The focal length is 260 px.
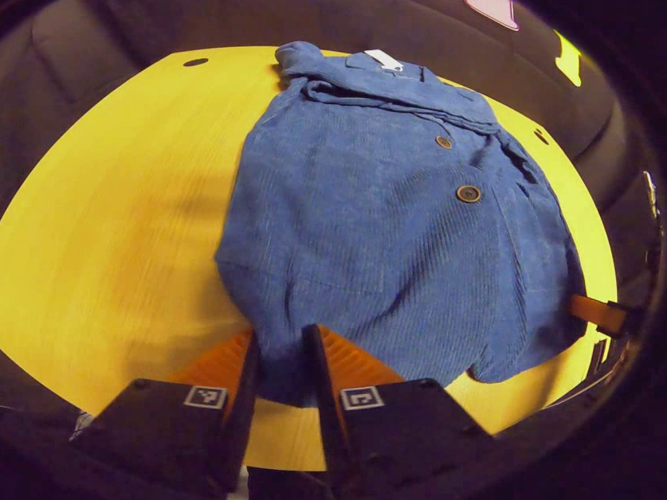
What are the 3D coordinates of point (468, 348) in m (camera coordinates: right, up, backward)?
(0.102, -0.080, -0.155)

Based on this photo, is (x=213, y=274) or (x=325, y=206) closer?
(x=213, y=274)

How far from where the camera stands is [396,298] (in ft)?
0.571

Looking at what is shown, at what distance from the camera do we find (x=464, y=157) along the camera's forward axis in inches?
11.49

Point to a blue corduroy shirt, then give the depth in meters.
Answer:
[387,231], 0.200 meters

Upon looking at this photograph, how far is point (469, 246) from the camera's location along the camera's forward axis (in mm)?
187

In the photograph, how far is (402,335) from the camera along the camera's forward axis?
0.523 feet

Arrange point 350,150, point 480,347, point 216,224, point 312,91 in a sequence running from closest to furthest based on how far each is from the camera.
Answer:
point 480,347, point 216,224, point 350,150, point 312,91

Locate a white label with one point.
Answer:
[383,59]

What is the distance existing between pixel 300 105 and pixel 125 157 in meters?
0.234

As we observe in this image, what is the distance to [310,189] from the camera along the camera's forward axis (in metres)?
0.210

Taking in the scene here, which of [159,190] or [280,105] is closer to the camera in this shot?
[159,190]

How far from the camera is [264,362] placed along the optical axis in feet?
0.437

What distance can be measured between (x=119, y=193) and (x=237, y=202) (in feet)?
0.461

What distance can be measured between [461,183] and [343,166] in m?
0.120

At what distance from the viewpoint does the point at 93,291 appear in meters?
0.142

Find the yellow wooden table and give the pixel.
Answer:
[117, 215]

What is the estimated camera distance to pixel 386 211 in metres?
0.210

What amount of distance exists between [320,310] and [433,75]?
0.613 metres

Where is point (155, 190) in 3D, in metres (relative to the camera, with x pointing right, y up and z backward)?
(-0.169, 0.066, -0.196)
